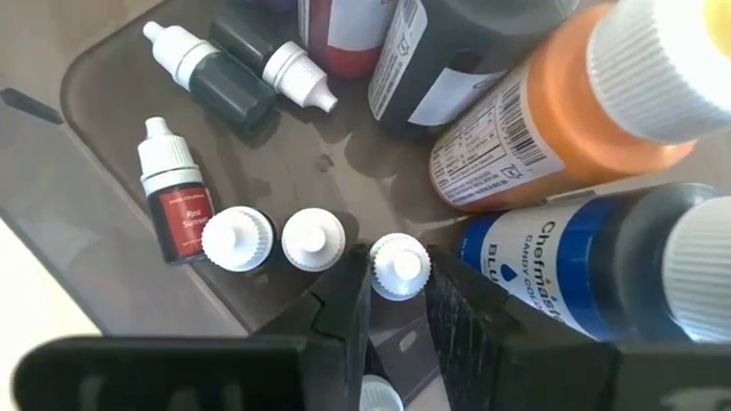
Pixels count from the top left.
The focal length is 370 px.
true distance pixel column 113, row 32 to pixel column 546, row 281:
16.9 centimeters.
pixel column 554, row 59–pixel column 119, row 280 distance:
14.8 centimeters.
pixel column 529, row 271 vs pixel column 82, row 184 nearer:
Pixel column 529, row 271.
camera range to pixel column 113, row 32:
13.9 centimeters.
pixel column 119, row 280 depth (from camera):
13.1 centimeters.
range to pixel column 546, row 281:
8.6 centimeters.
